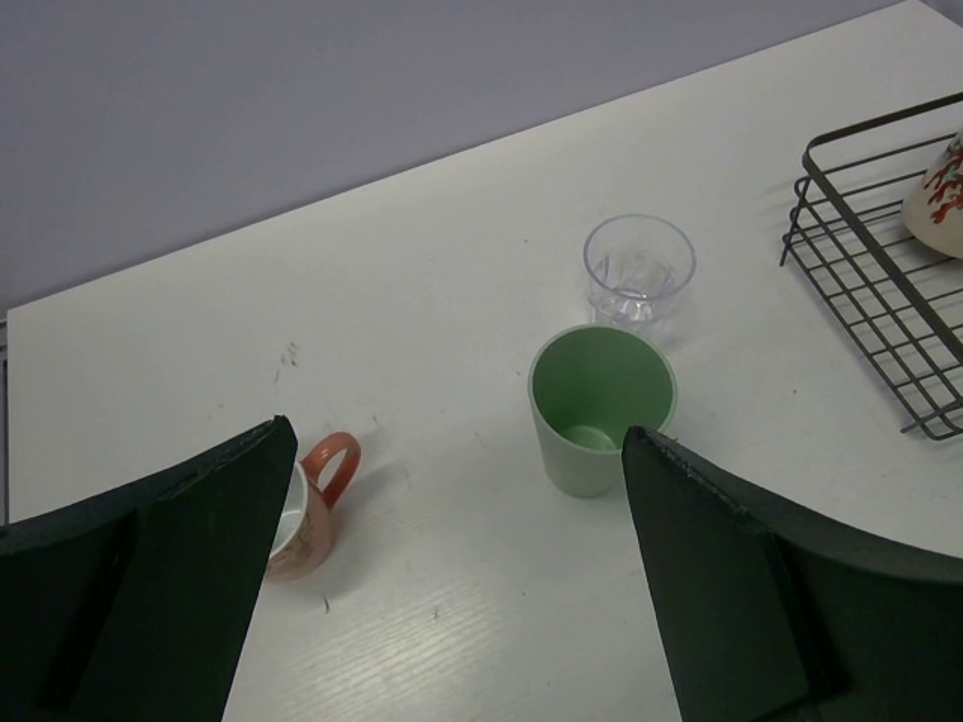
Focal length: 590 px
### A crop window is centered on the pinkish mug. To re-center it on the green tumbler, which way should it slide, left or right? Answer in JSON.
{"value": "right"}

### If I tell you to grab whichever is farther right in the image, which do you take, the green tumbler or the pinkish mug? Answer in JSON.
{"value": "the green tumbler"}

